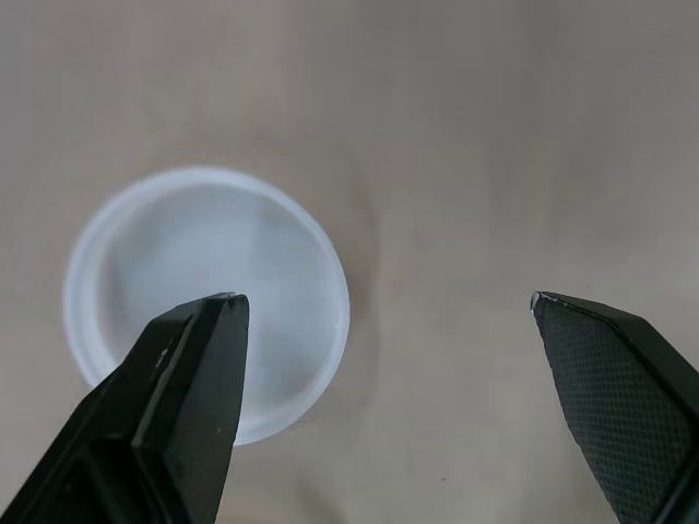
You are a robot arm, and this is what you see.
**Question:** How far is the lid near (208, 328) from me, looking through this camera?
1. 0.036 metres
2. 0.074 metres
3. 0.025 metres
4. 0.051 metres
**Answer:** 2

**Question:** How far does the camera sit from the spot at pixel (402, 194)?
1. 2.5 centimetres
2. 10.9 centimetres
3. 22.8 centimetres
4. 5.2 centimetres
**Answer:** 2

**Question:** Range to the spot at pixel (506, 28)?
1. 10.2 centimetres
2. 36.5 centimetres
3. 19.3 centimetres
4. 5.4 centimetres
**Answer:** 1

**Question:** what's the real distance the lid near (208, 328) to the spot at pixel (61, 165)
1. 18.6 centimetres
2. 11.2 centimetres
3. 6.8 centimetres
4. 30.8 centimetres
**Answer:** 3

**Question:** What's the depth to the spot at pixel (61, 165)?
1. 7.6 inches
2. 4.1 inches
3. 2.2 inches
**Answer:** 2

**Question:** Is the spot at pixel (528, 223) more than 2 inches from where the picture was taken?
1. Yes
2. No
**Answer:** 1

